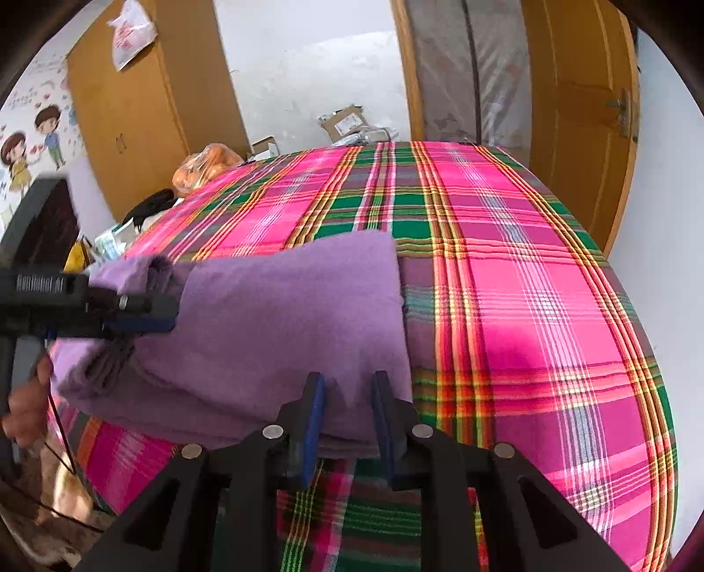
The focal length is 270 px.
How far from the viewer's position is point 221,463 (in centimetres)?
6.5

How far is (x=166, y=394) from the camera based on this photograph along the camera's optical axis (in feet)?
0.470

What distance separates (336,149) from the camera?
0.567 meters

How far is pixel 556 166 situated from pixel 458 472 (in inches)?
63.54

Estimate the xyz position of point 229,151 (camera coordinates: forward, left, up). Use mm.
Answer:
(806, 445, 586)

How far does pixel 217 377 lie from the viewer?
5.47 inches

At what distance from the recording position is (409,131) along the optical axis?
1190 millimetres

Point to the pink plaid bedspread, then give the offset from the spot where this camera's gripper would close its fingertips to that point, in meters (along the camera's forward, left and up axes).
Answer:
[505,286], offset (0.046, -0.115, 0.053)

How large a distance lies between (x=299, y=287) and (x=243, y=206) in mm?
289

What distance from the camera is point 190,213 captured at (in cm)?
43.5

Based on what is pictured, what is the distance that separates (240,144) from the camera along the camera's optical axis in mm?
1251

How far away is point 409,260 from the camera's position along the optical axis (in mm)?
213

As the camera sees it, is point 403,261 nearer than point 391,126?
Yes

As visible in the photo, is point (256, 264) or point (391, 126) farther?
point (391, 126)

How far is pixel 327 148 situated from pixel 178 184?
631mm

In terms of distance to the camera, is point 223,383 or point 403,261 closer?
point 223,383

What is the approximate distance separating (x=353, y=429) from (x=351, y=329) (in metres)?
0.054

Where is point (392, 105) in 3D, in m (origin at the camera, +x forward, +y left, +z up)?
(1.098, -0.224, 1.062)
